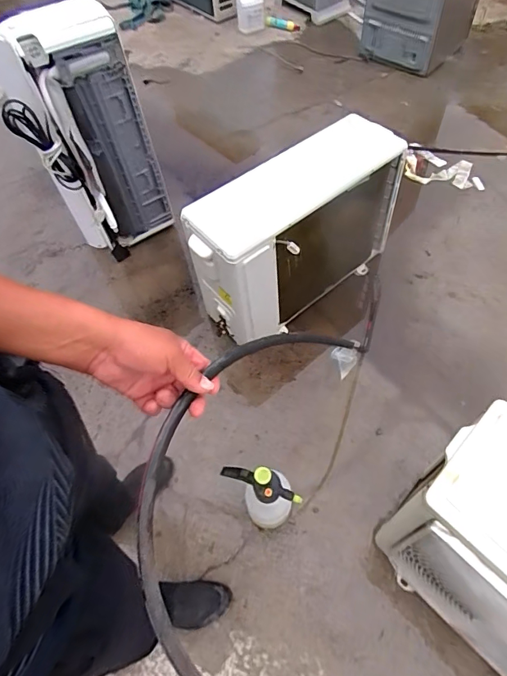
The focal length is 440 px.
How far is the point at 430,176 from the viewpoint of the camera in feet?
7.161

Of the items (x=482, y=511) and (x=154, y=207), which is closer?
(x=482, y=511)

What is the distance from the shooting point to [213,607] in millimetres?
1234

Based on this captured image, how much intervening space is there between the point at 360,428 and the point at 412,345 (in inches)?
16.26

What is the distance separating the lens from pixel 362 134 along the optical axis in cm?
141.6

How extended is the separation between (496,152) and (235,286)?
1.851 meters

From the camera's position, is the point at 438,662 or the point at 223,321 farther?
the point at 223,321

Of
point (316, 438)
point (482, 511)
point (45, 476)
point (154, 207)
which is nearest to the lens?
point (45, 476)

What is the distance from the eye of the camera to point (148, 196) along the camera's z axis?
74.43 inches

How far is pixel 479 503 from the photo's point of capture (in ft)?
2.709

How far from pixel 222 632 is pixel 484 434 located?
2.872 feet

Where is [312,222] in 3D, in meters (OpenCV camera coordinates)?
(0.193, -0.379, 1.391)

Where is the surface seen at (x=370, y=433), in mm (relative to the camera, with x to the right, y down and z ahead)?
(393, 316, 1474)

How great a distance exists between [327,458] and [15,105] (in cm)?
155.3

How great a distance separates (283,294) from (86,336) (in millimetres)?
1121

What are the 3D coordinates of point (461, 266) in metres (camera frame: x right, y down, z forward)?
(0.888, -0.306, 1.791)

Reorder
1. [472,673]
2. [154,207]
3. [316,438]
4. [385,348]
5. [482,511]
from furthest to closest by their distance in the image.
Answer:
[154,207]
[385,348]
[316,438]
[472,673]
[482,511]

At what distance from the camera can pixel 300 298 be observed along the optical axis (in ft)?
5.412

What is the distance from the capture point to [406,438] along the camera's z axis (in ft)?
4.780

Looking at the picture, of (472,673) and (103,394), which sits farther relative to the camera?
(103,394)

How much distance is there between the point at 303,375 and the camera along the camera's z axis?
159.0 centimetres

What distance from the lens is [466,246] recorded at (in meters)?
1.839

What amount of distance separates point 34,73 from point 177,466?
4.373ft
